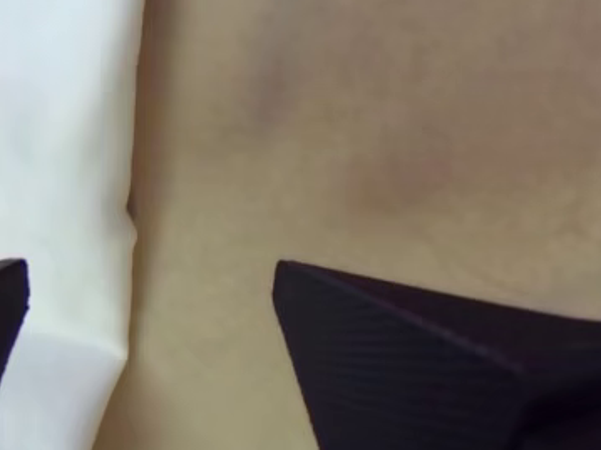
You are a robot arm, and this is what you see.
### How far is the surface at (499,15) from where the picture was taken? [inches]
4.7 in.

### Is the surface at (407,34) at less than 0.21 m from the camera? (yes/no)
Yes.

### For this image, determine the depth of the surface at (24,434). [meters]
0.169 m.

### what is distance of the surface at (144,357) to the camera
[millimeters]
155 mm.

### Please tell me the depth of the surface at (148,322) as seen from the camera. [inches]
5.9 in.

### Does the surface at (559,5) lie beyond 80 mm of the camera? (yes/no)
Yes.

